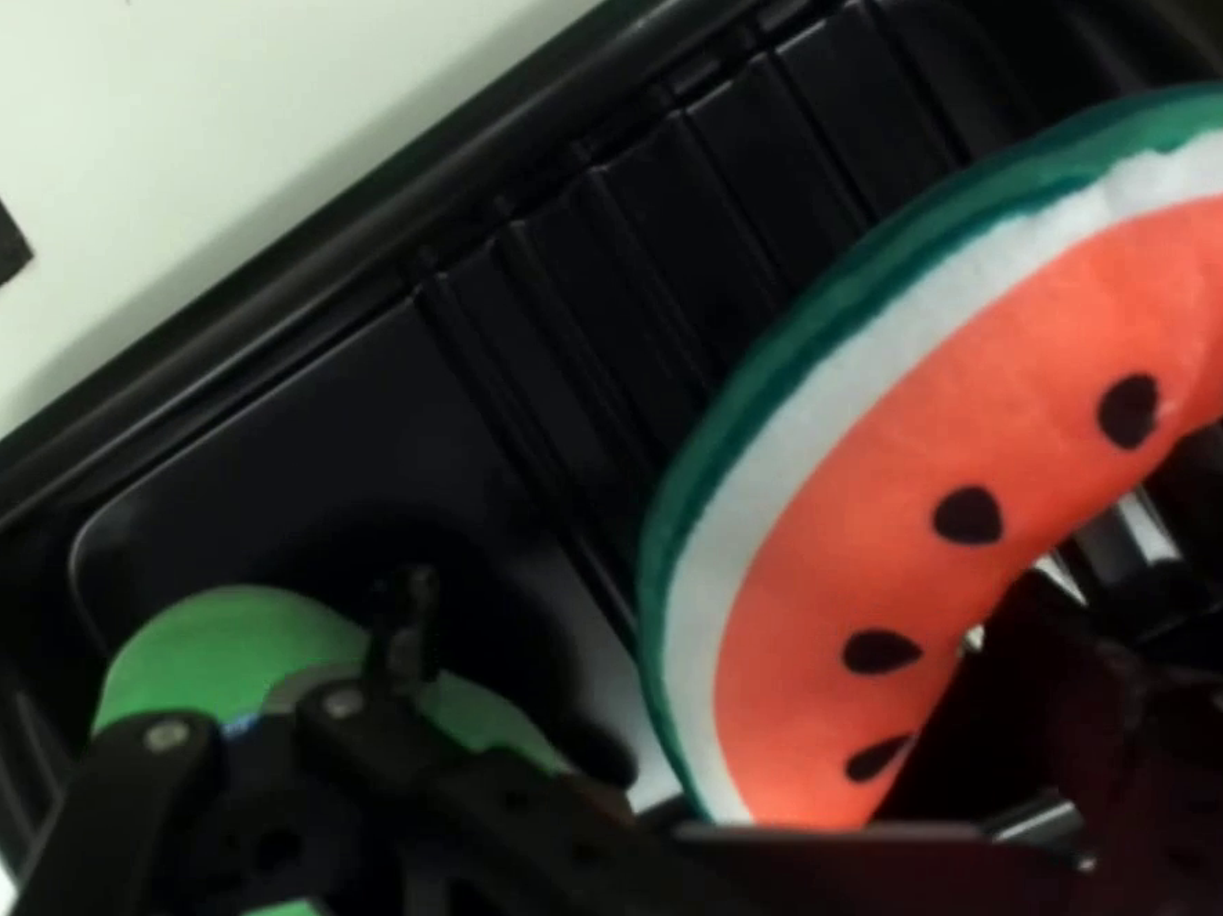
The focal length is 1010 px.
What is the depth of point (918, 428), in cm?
12.5
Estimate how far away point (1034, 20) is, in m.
0.156
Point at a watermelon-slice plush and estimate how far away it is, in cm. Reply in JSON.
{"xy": [1135, 271], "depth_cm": 11.5}
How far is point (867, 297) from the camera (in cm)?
13.0
